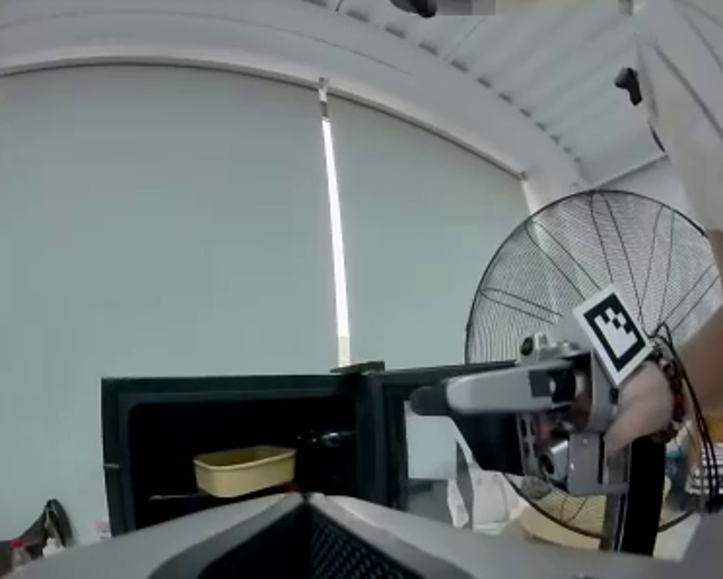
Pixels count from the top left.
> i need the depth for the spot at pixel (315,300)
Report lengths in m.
That's 1.087 m.
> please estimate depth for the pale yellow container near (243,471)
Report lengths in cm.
32.5 cm, roughly.
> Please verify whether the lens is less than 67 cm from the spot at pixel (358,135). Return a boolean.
false
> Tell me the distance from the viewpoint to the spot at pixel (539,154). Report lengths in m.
Somewhere near 2.292 m.
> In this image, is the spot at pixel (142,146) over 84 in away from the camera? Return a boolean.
false
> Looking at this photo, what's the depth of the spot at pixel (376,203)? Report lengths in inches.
54.8 in, roughly.
